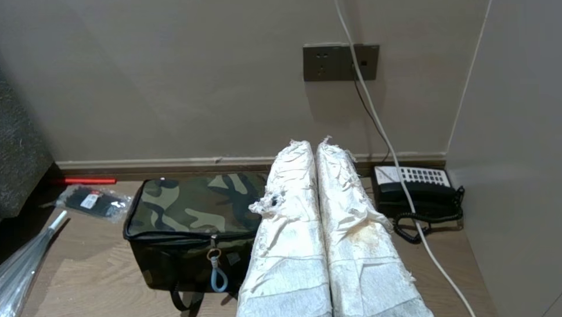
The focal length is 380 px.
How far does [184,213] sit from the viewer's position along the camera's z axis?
2.642ft

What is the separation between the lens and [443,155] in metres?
1.068

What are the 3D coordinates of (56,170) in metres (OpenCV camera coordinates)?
(-0.688, 0.036, 1.140)

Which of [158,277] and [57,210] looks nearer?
[158,277]

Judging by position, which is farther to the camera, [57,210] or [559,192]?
[57,210]

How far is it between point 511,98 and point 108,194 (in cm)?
105.8

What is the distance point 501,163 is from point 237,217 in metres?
0.554

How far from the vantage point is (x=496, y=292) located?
779 millimetres

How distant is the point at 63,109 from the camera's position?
100.8cm

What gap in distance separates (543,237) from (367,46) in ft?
1.714

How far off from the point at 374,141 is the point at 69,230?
88.1 cm

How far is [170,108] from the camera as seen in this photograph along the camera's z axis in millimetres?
997

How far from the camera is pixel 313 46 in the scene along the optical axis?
0.873m

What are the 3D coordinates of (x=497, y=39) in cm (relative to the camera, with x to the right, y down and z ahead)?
(44.5, -24.4, 77.8)

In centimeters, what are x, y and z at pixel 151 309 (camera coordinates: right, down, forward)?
(-29.4, 34.2, 83.0)

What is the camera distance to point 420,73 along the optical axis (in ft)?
2.999

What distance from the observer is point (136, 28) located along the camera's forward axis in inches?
33.89

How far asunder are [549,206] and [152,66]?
87.0cm

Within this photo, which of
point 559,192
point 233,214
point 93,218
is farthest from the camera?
point 93,218

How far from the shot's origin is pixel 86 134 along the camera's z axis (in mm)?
1062

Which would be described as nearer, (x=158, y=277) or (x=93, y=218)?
(x=158, y=277)

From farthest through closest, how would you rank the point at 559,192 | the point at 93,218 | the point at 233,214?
1. the point at 93,218
2. the point at 233,214
3. the point at 559,192

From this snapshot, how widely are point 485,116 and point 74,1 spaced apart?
93.3 centimetres
